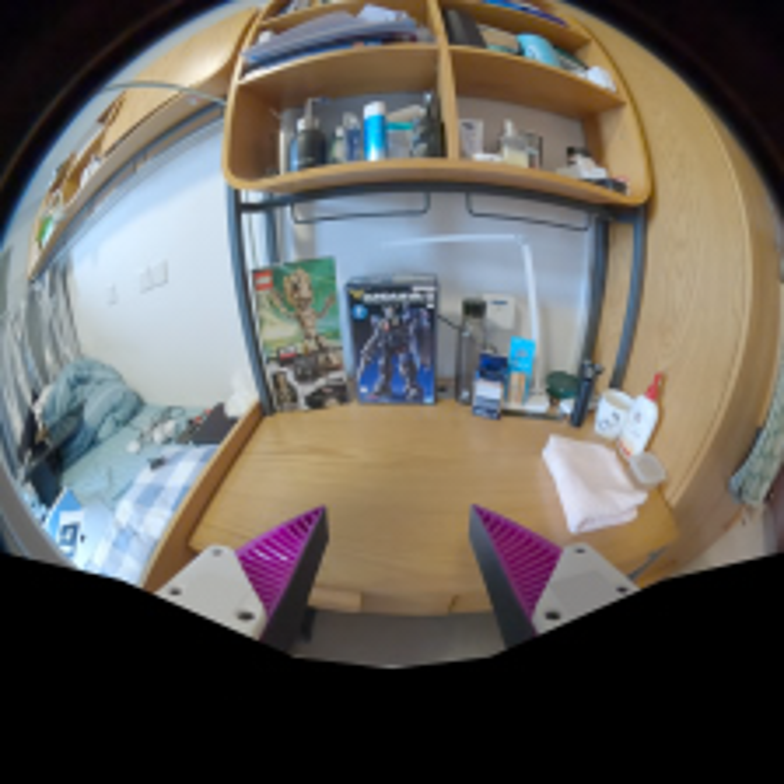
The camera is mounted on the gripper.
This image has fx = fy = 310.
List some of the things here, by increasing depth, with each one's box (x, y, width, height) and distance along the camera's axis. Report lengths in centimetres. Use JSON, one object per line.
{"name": "white cloth", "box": [542, 434, 106, 102], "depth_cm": 41.9}
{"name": "wooden shelf", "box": [252, 158, 388, 48], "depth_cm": 42.6}
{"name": "white bottle with red cap", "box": [616, 374, 46, 84], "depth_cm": 47.8}
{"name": "white cup", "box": [595, 388, 39, 53], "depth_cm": 56.0}
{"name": "small blue box", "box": [504, 336, 32, 70], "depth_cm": 63.8}
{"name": "blue robot model box", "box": [346, 276, 92, 126], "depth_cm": 64.5}
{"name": "small blue box", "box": [472, 354, 36, 66], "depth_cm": 65.4}
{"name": "dark glass bottle", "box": [455, 298, 31, 108], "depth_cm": 67.8}
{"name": "white desk lamp", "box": [385, 234, 165, 179], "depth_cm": 70.8}

